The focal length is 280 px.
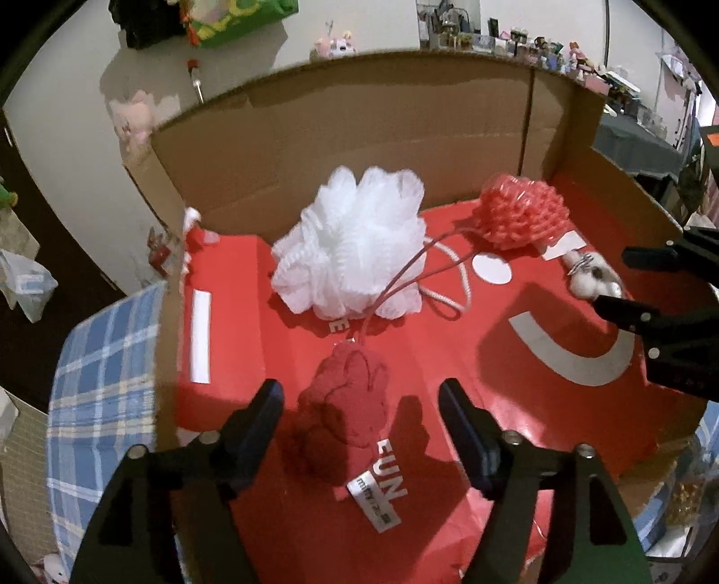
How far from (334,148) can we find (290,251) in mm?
78

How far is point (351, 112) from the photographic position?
0.14m

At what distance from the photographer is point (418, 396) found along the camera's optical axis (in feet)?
0.47

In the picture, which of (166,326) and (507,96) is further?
(507,96)

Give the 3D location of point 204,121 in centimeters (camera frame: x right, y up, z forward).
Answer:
(-9.2, 11.2, 11.4)

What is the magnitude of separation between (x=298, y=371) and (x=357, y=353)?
46 mm

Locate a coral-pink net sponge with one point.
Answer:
(521, 216)

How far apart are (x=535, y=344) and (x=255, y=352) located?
0.559ft

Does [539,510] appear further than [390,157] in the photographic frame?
No

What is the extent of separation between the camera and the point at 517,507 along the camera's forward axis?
0.05m

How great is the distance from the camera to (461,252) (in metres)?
0.20

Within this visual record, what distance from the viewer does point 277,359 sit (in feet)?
0.50

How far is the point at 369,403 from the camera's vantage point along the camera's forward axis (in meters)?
0.12

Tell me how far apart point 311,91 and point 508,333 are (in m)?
0.19

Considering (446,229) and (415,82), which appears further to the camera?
(446,229)

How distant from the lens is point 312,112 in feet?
0.44

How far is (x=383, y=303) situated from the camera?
144mm

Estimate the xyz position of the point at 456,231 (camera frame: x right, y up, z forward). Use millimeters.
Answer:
(75, 63, 200)

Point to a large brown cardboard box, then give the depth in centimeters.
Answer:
(360, 130), 15.3 centimeters
